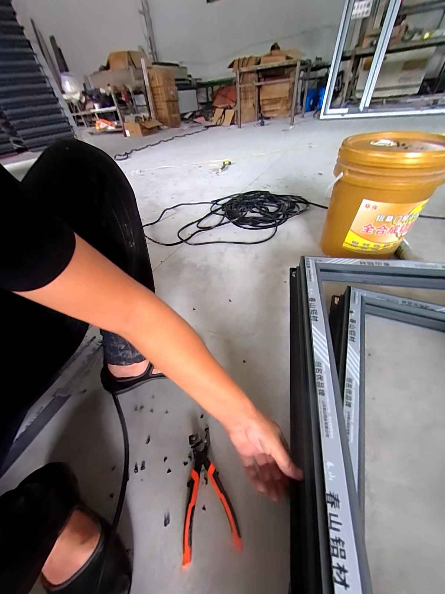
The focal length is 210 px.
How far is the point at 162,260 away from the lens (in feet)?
3.012

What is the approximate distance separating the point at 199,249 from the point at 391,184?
2.321 ft

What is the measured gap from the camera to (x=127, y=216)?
1.102 ft

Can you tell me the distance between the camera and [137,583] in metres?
0.318

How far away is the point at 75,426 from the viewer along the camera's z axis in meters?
0.489

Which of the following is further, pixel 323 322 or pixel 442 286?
pixel 442 286

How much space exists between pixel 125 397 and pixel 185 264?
0.536m

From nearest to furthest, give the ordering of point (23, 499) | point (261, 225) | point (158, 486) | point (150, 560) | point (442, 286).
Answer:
point (23, 499) < point (150, 560) < point (158, 486) < point (442, 286) < point (261, 225)

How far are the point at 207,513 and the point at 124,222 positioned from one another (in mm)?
515

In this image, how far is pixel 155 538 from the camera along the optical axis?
34.9 centimetres

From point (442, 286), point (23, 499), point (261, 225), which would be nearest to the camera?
point (23, 499)

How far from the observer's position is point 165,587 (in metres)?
0.313

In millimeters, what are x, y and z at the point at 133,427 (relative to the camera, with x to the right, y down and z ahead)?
(-200, 293, 469)

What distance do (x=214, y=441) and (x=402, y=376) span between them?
468mm

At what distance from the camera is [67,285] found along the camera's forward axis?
20.4 cm

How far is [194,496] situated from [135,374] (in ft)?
0.840

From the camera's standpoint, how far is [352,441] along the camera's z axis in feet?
1.164

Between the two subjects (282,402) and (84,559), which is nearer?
(84,559)

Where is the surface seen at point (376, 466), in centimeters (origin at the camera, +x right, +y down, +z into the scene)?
(29.0, 31.8, 39.2)

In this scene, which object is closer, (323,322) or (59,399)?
(323,322)

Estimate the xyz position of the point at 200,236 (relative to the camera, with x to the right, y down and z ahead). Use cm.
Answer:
(-10.9, -29.8, 103.1)

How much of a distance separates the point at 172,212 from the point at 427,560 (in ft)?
4.829

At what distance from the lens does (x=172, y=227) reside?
115.1cm
